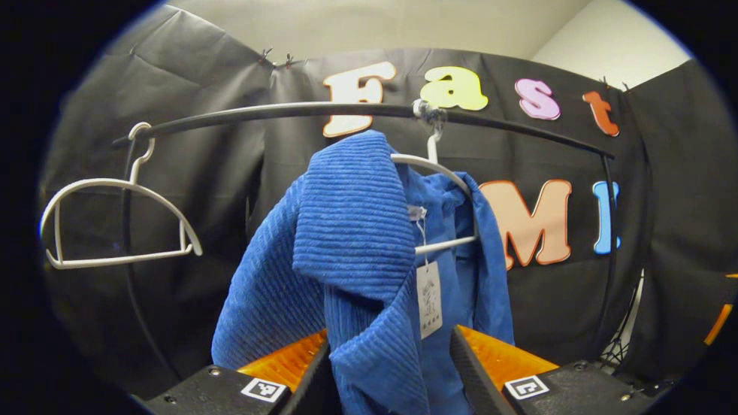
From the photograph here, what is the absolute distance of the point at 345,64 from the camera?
0.781 metres

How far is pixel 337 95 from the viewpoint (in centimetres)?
74.2

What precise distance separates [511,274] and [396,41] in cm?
205.0

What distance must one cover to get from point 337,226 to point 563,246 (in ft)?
2.440

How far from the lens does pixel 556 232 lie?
54.9 cm

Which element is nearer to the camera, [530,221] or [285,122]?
[530,221]

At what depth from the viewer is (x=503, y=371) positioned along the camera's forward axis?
0.066 meters

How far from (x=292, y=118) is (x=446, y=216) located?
69.4cm

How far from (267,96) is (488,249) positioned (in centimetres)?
92.1

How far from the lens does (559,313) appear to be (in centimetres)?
50.0

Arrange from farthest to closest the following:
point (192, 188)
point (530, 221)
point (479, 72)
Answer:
point (479, 72) → point (530, 221) → point (192, 188)

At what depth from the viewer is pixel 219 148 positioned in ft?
1.866

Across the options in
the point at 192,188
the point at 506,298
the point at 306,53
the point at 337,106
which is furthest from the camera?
the point at 306,53

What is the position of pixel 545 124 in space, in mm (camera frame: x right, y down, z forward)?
(604, -346, 628)

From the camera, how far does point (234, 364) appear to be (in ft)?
0.299

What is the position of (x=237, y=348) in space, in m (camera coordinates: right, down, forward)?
(-0.075, 0.085, 0.095)

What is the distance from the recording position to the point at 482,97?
2.189 ft

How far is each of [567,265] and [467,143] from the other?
535 millimetres

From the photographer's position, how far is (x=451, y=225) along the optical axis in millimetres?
277

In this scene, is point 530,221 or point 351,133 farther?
point 351,133

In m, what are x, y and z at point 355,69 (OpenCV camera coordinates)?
(-0.066, -0.579, 0.754)

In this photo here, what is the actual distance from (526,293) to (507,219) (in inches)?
10.46

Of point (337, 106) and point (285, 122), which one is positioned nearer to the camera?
point (337, 106)
